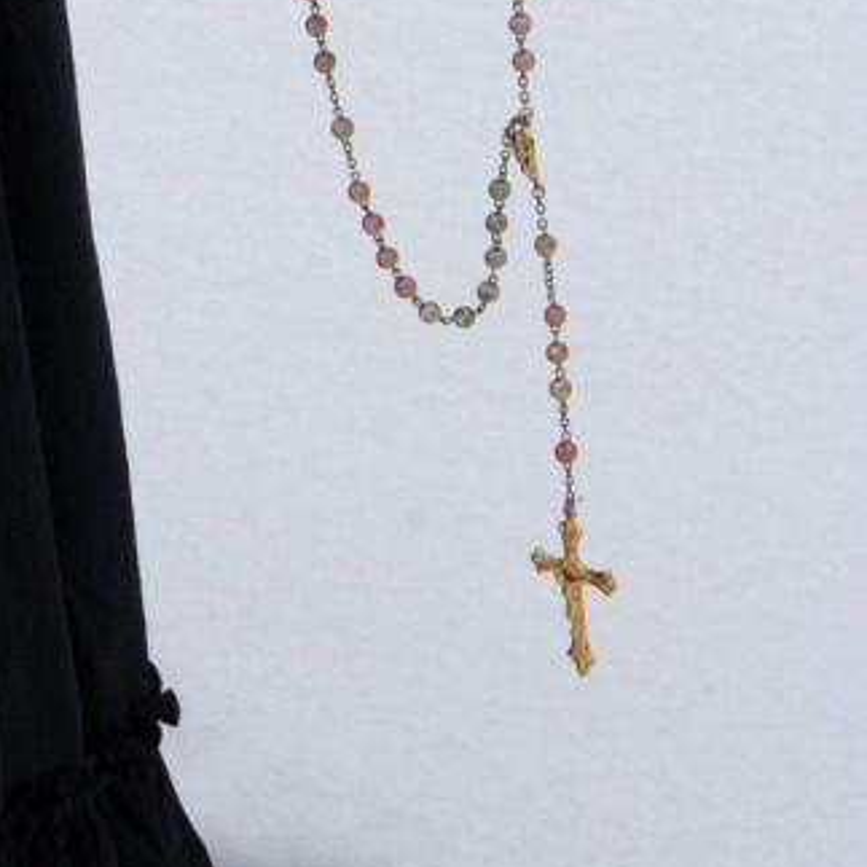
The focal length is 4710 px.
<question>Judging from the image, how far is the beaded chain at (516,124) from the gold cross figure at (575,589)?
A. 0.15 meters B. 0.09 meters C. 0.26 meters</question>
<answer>A.</answer>
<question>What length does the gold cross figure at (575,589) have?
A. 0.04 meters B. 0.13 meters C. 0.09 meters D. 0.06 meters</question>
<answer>A.</answer>
